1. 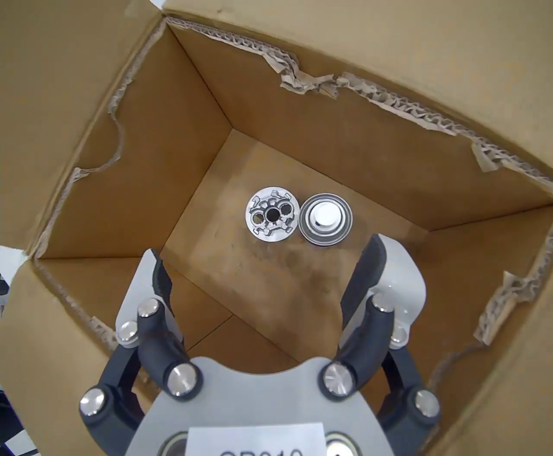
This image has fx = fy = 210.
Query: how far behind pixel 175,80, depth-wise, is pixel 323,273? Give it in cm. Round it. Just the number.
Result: 7
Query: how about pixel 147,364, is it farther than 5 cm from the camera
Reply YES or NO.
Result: YES
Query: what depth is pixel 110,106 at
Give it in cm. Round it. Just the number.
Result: 16
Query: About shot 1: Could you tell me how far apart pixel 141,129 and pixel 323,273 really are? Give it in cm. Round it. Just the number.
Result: 24
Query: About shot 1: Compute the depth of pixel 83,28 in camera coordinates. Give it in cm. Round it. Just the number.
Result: 13
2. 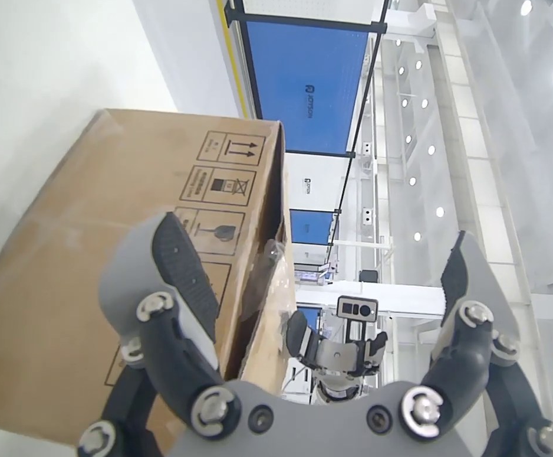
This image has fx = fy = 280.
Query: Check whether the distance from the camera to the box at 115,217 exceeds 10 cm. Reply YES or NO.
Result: YES
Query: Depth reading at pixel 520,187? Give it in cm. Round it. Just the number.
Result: 447
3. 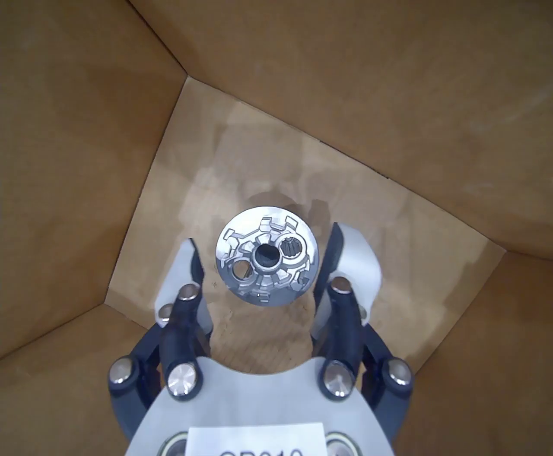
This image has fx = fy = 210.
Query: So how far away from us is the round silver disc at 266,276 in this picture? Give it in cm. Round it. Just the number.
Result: 12
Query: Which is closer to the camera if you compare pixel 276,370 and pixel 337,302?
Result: pixel 337,302
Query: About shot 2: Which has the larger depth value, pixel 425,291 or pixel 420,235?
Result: pixel 420,235
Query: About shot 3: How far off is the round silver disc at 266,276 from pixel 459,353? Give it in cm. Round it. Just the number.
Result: 17
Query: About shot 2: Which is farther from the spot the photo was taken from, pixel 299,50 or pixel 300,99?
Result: pixel 300,99
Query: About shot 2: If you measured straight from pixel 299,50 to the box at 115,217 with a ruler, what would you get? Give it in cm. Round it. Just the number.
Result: 245
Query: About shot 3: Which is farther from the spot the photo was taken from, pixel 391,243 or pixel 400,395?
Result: pixel 391,243
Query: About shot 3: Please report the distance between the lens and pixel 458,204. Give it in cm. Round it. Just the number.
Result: 13
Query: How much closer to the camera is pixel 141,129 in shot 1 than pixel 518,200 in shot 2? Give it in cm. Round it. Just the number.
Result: 434
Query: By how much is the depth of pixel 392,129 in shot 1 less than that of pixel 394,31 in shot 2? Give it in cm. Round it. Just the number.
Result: 584
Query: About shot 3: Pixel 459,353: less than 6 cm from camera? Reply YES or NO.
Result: NO
